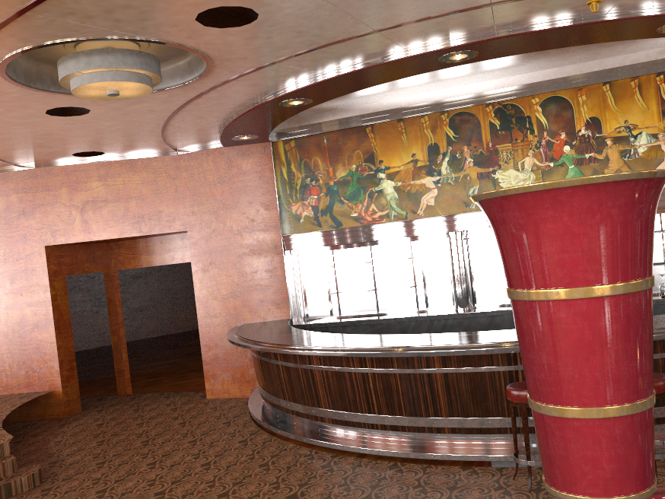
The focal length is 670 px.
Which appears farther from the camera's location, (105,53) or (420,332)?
(420,332)

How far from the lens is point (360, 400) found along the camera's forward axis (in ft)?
20.8

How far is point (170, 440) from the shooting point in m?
7.66

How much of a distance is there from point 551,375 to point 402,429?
16.5 ft

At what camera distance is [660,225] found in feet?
26.1

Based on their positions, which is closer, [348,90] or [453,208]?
[348,90]

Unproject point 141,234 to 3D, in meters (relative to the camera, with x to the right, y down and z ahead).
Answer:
(-2.74, -0.21, 9.72)

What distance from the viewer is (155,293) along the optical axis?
2031 centimetres

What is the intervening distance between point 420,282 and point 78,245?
516cm

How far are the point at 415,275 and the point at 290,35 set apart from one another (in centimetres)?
461

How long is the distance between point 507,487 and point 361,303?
4533 mm

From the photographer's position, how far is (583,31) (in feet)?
18.7

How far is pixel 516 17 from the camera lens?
17.5ft

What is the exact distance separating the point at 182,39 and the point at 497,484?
4121mm

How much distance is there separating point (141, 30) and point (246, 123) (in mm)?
3296

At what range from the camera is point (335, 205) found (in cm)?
924

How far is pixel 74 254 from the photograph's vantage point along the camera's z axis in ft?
33.2

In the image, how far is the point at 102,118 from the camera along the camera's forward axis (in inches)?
285

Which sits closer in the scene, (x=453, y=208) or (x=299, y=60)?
(x=299, y=60)

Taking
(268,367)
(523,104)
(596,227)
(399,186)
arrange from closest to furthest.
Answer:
(596,227), (268,367), (523,104), (399,186)

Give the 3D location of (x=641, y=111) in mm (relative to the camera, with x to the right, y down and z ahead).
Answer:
(3587, -1601, 7801)

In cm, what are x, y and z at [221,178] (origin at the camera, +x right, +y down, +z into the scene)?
(-156, -100, 954)

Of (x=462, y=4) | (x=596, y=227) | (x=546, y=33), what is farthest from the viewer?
(x=546, y=33)
